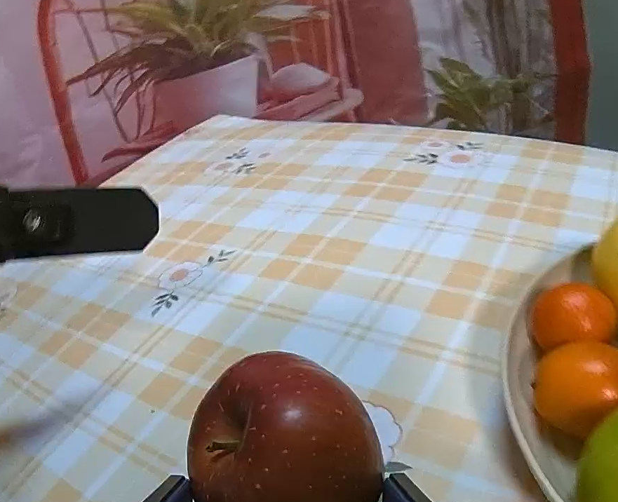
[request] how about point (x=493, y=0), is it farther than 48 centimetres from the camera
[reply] Yes.
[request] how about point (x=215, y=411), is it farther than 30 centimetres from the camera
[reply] No.
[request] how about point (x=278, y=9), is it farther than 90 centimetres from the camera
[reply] No.
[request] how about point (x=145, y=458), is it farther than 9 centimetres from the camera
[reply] Yes.
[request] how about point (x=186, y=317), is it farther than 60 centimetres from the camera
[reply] No.
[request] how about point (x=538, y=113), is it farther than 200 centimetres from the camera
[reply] No.
